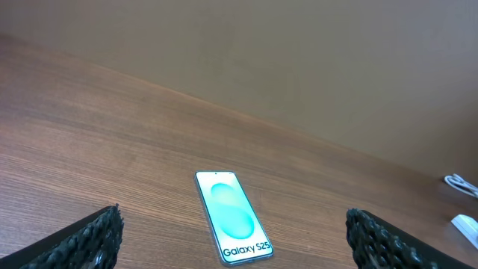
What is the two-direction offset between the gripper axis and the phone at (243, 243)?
Move 0.5 cm to the right and 17.2 cm down.
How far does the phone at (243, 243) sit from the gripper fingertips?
About 21.7 cm straight-line.
